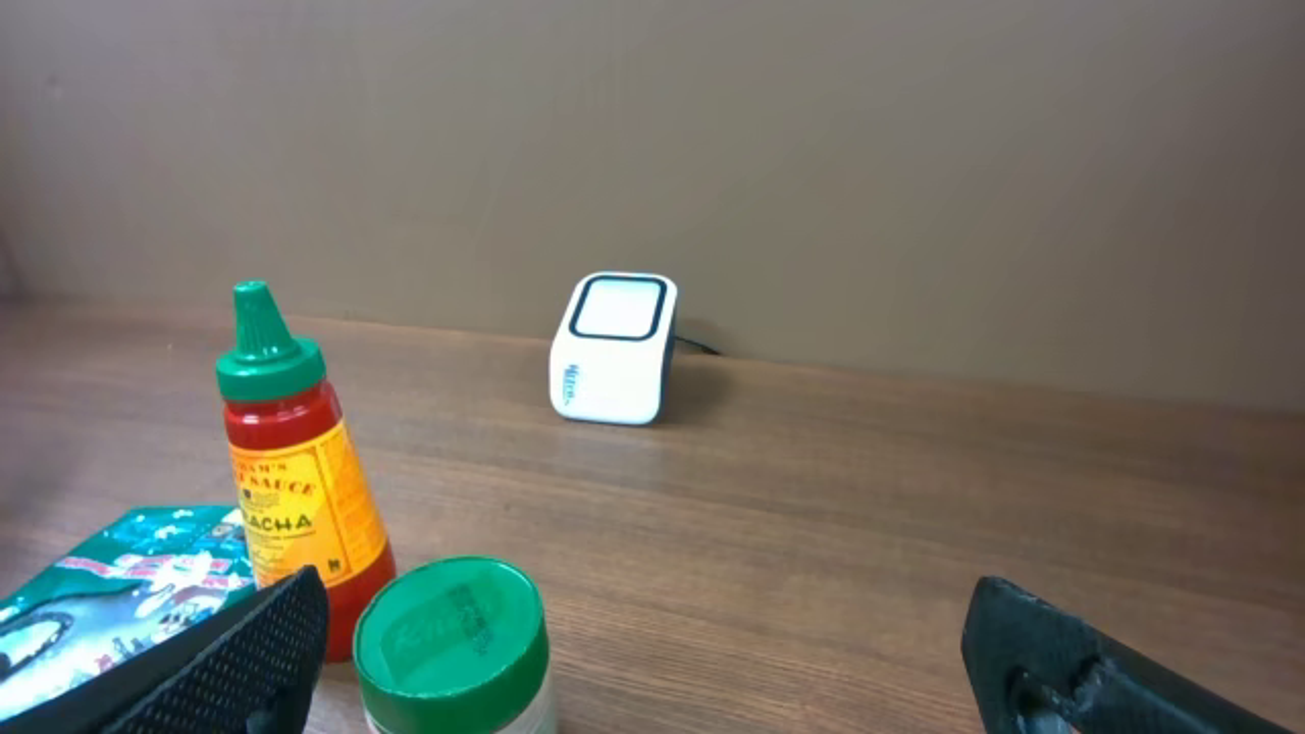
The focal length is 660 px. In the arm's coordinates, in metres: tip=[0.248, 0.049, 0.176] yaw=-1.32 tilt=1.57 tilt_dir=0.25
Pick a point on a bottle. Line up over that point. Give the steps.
Bottle: at (315, 522)
Where the gripper would land: below the image
Offset right in the image ≈ -0.142 m
Offset up in the image ≈ 0.157 m
Image right, in the arm's axes = (cos(yaw), sin(yaw)) = (cos(-1.32), sin(-1.32)) = (0.248, -0.969)
Image up, in the arm's axes = (-sin(yaw), cos(yaw)) = (0.969, 0.248)
Move = offset right · image right + offset up · image up = -0.142 · (0.248, -0.969) + 0.157 · (0.969, 0.248) = (0.117, 0.177) m
Target = tip + move = (0.248, 0.049) + (0.117, 0.177) = (0.365, 0.226) m
Distance to move = √(0.117² + 0.177²) = 0.212 m
Lined up already (within 0.02 m)? 0.212 ≥ 0.02, so no
